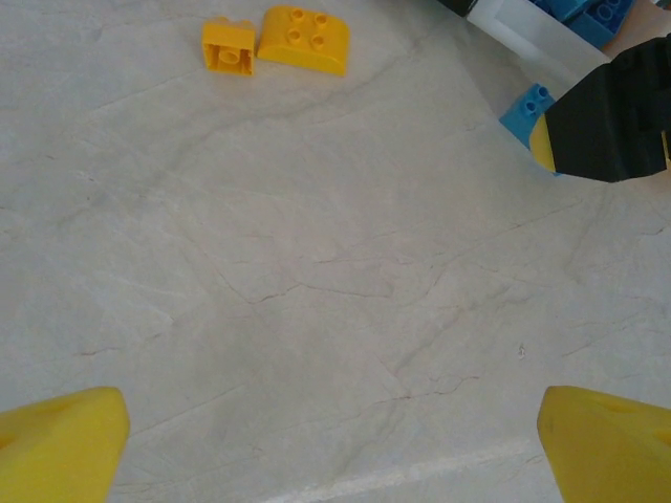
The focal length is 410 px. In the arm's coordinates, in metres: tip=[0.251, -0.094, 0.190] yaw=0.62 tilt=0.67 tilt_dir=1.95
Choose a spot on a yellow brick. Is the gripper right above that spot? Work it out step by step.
Yellow brick: at (299, 37)
Going straight down, the gripper lands at: (279, 360)
Gap right in the image ≈ 0.007 m
Gap up in the image ≈ 0.209 m
Image right, in the arm's axes = (cos(yaw), sin(yaw)) = (cos(0.62), sin(0.62)) = (0.814, 0.581)
Image up, in the arm's axes = (-sin(yaw), cos(yaw)) = (-0.581, 0.814)
Move = gap right × image right + gap up × image up = 0.007 × (0.814, 0.581) + 0.209 × (-0.581, 0.814) = (-0.116, 0.174) m
Goal = tip + move = (0.251, -0.094) + (-0.116, 0.174) = (0.135, 0.080) m
Distance to move = √((-0.116)² + 0.174²) = 0.209 m
Lined up (within 0.02 m)? 0.209 ≥ 0.02, so no
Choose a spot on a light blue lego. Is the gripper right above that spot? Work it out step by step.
Light blue lego: at (520, 119)
Going straight down, the gripper lands at: (279, 360)
Gap right in the image ≈ 0.171 m
Gap up in the image ≈ 0.169 m
Image right, in the arm's axes = (cos(yaw), sin(yaw)) = (cos(0.62), sin(0.62)) = (0.814, 0.581)
Image up, in the arm's axes = (-sin(yaw), cos(yaw)) = (-0.581, 0.814)
Move = gap right × image right + gap up × image up = 0.171 × (0.814, 0.581) + 0.169 × (-0.581, 0.814) = (0.041, 0.237) m
Goal = tip + move = (0.251, -0.094) + (0.041, 0.237) = (0.292, 0.143) m
Distance to move = √(0.041² + 0.237²) = 0.241 m
Lined up (within 0.02 m)? 0.241 ≥ 0.02, so no
